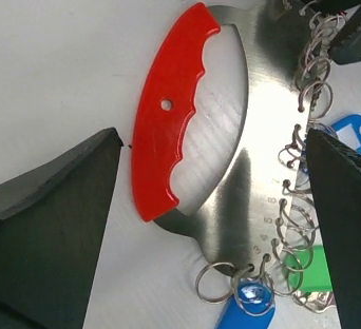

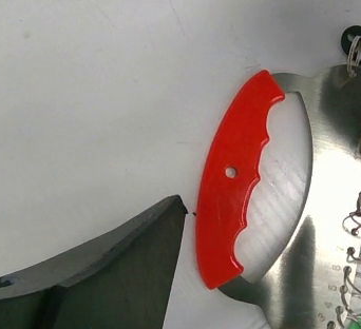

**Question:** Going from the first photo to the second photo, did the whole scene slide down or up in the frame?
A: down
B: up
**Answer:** A: down

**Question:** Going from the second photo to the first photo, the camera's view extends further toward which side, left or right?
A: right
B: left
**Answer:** A: right

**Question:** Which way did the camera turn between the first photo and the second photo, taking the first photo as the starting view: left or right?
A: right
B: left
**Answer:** B: left

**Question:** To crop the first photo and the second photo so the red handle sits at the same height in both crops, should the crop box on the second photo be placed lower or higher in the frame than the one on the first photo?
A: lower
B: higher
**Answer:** A: lower

